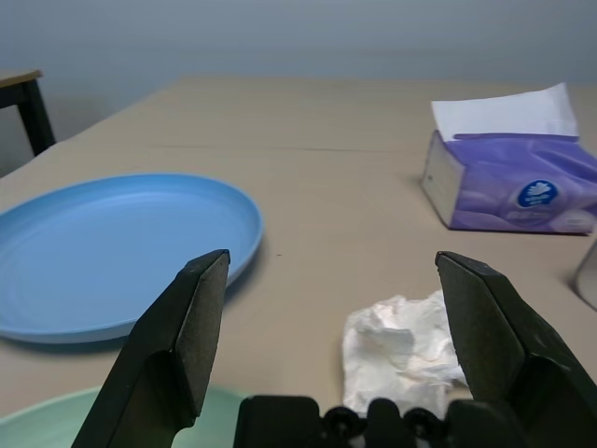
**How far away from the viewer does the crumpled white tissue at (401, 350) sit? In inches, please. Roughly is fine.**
7 in

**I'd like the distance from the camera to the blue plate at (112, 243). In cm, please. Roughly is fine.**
26 cm

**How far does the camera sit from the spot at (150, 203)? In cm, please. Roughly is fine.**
31 cm

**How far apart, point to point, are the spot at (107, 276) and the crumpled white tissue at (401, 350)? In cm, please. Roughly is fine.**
18 cm

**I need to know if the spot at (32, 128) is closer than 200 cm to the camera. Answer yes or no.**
yes

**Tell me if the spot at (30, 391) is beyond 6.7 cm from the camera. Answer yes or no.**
yes

